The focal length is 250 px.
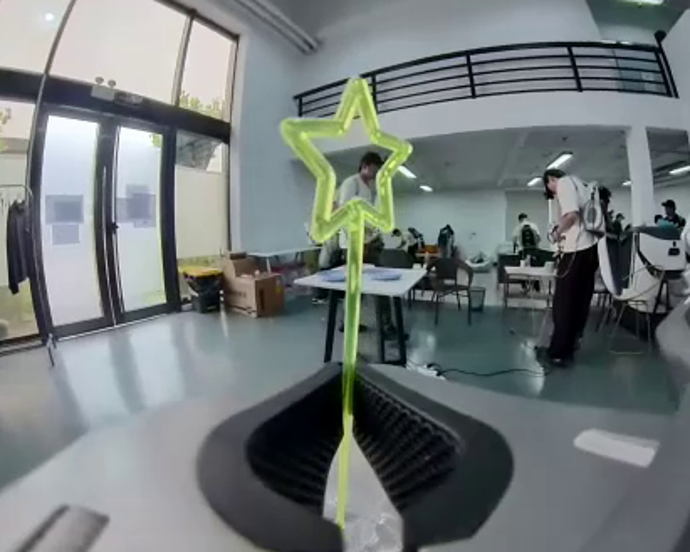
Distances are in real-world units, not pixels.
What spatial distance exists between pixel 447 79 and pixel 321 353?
3823 mm

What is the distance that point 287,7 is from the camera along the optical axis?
10.014 feet

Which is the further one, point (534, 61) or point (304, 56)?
point (304, 56)

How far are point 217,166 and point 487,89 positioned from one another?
13.026ft

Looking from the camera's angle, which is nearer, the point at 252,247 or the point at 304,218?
the point at 252,247

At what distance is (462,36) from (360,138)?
2238mm

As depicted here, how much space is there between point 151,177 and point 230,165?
46.02 inches

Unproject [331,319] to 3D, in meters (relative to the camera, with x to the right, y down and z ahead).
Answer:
(-0.089, 0.291, 1.686)

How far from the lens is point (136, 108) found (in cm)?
200.1

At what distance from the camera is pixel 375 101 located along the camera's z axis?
331.2 cm

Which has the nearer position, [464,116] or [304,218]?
[464,116]

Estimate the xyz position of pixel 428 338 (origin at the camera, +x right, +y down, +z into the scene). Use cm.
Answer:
(78.7, 59.8, 234.0)

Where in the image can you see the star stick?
(348, 173)

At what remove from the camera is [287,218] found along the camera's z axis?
4.186 m

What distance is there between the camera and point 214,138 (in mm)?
3010

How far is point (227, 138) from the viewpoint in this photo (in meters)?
3.191

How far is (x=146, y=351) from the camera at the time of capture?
1917 millimetres

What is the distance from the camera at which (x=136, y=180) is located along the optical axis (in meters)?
2.284
